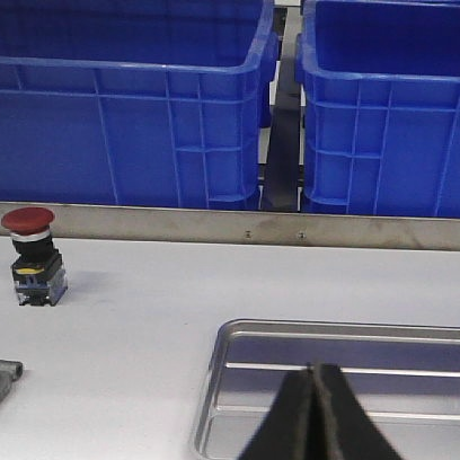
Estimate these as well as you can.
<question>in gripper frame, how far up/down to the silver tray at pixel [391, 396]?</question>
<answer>15.3 centimeters down</answer>
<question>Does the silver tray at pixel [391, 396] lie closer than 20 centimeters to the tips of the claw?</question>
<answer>nope</answer>
